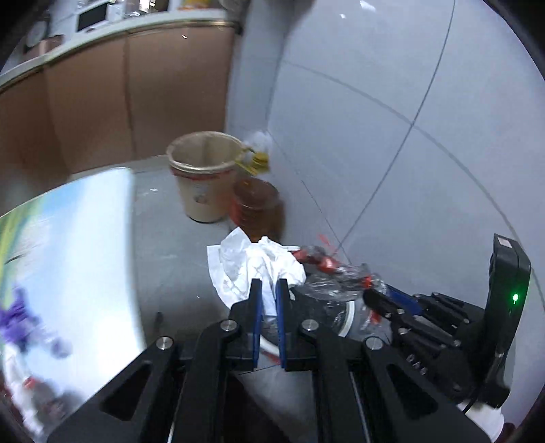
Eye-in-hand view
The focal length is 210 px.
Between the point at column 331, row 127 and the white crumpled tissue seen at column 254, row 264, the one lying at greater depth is the point at column 331, row 127.
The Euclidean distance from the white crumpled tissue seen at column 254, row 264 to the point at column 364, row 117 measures 34.1 cm.
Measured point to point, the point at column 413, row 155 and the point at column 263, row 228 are 51.0 cm apart.
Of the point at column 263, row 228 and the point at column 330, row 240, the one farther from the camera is the point at column 263, row 228.
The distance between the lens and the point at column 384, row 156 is 30.0 cm.
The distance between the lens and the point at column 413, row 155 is 24.4 cm.
